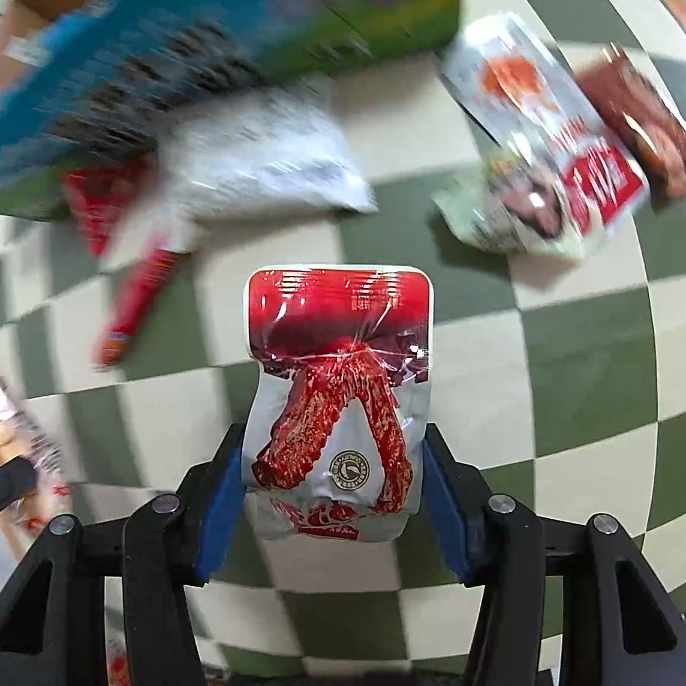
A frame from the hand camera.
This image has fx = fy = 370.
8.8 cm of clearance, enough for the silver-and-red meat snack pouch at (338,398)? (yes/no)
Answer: Yes
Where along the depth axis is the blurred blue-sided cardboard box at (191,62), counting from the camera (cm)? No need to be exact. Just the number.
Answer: 12
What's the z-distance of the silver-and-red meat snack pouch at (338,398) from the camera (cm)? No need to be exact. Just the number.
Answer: 11
